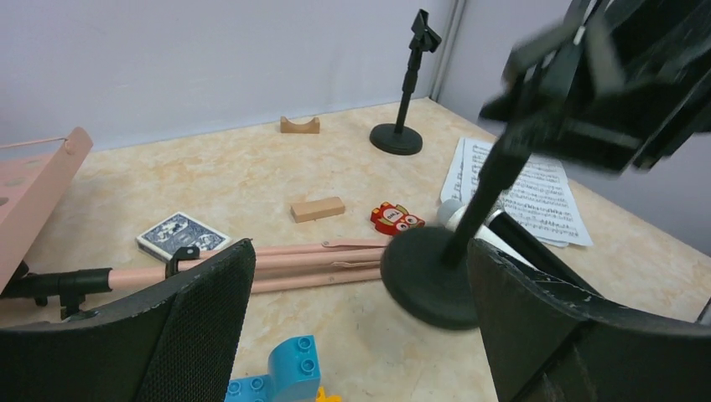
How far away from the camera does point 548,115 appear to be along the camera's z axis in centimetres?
19.6

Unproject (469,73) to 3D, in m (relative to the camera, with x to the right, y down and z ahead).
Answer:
(0.280, -0.333, 0.938)

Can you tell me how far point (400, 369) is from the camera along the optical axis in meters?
0.364

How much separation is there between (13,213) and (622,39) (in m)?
0.462

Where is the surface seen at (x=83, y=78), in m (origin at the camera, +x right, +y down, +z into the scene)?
(-0.417, -0.185, 0.537)

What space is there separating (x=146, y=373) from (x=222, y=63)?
2.210 ft

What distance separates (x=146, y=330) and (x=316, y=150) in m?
0.617

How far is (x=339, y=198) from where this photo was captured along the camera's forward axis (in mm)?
574

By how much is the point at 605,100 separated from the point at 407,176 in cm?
46.8

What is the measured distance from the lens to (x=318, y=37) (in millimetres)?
733

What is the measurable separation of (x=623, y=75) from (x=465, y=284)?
182 millimetres

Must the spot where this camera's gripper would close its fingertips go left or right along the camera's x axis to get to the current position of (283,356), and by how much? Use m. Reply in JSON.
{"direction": "left", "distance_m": 0.053}

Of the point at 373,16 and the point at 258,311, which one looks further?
the point at 373,16

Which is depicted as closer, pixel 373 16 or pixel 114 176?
pixel 114 176

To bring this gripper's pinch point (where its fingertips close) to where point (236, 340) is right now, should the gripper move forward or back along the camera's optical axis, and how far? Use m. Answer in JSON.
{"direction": "back", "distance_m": 0.024}

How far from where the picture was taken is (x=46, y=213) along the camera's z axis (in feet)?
1.128

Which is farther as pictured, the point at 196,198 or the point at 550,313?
the point at 196,198

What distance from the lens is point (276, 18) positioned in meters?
0.663

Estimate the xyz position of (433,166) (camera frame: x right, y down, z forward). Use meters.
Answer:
(0.139, -0.067, 0.698)

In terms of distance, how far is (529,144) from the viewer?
20.9 centimetres

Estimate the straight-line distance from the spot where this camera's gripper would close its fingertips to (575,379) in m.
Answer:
0.089

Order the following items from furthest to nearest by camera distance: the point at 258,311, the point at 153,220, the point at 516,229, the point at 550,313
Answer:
the point at 516,229 → the point at 153,220 → the point at 258,311 → the point at 550,313

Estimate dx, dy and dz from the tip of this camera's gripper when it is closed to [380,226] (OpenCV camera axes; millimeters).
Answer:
(27, 17, 372)

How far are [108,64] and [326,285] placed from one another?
476 mm

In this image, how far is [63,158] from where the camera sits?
15.31 inches

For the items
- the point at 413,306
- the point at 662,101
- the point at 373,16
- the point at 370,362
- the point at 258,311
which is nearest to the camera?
the point at 662,101

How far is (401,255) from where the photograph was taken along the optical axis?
12.30 inches
